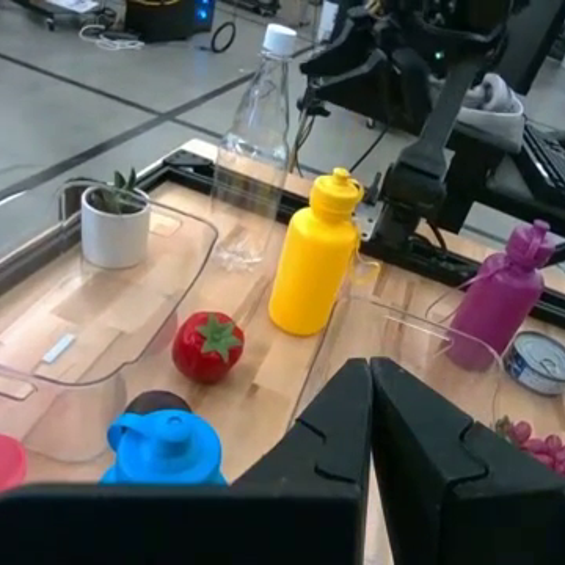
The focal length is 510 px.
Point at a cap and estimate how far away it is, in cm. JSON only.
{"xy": [336, 195], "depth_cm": 50.1}
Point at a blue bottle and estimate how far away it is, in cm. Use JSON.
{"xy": [165, 441], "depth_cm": 22.1}
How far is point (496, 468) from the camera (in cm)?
6.1
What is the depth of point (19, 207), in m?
2.070
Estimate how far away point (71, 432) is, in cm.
38.0
